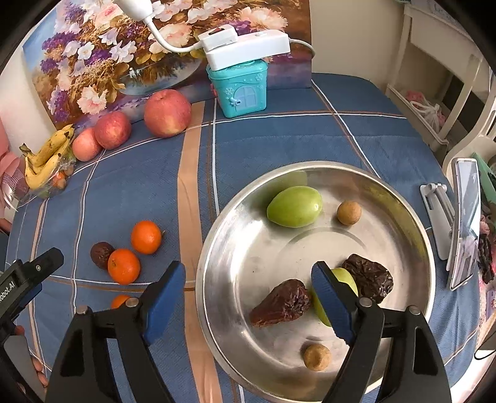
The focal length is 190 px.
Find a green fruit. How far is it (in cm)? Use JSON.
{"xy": [297, 206], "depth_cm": 16.0}
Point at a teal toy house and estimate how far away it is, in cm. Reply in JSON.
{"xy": [240, 86], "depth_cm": 21.6}
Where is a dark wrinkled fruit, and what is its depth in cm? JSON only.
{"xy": [288, 301], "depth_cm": 12.8}
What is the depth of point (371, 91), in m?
0.287
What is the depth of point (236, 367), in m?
0.109
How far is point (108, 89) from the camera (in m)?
0.228
